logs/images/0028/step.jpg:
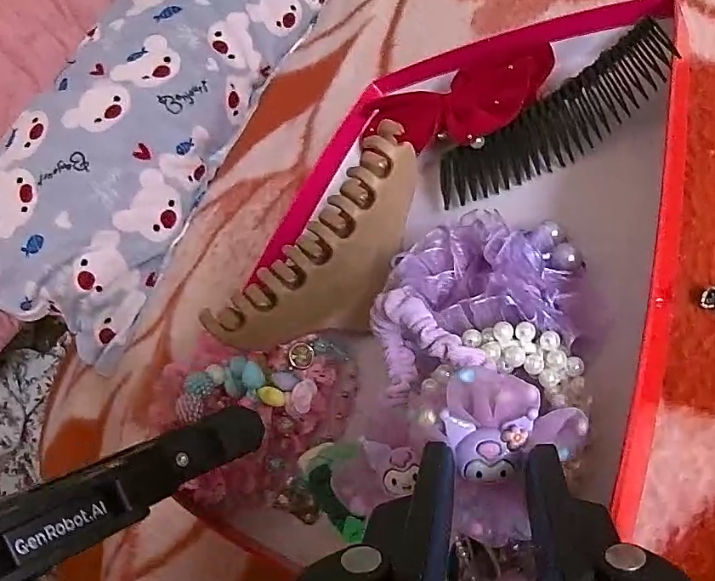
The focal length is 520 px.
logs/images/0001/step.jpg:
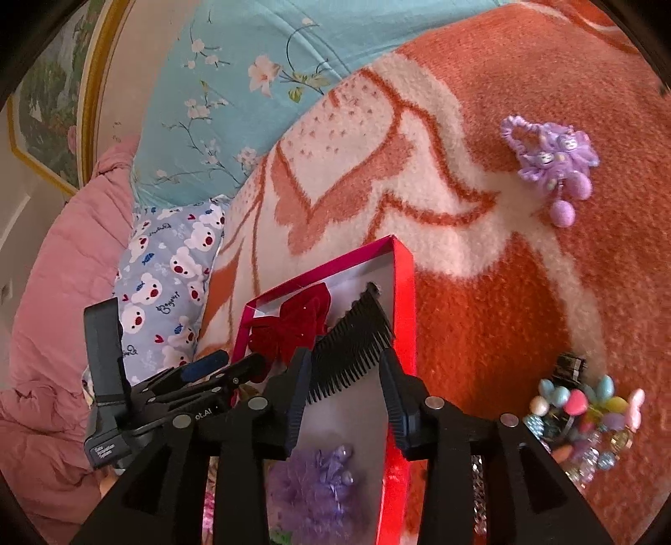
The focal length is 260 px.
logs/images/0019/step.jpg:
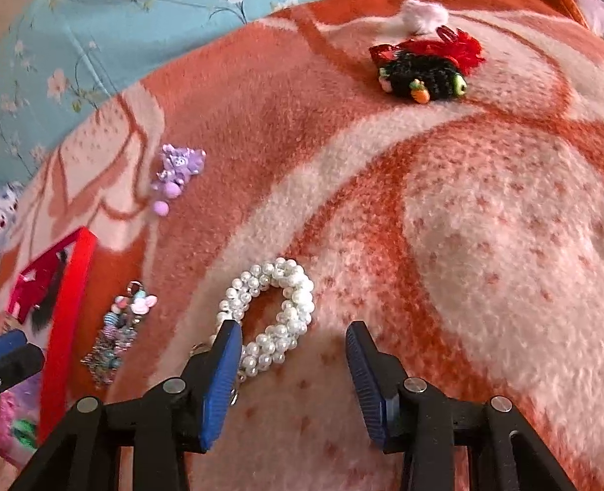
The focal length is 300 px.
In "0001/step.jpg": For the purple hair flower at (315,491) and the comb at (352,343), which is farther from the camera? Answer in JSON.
{"answer": "comb"}

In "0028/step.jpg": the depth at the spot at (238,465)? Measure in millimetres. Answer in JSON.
{"answer_mm": 219}

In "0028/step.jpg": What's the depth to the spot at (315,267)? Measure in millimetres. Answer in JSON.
{"answer_mm": 220}

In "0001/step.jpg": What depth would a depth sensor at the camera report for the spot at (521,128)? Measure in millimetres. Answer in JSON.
{"answer_mm": 132}

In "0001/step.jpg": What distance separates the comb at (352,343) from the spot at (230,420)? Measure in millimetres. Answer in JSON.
{"answer_mm": 116}

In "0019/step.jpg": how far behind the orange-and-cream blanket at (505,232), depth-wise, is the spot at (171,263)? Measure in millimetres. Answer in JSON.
{"answer_mm": 106}

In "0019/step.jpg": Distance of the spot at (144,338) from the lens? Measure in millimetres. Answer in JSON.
{"answer_mm": 193}

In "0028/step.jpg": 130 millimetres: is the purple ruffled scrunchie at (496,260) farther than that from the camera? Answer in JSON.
{"answer": true}

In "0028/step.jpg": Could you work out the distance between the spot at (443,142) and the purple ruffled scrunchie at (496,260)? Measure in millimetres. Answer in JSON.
{"answer_mm": 132}

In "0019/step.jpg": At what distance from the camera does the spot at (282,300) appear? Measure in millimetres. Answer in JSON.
{"answer_mm": 153}

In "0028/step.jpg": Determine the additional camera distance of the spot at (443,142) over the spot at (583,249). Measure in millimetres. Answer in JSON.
{"answer_mm": 98}

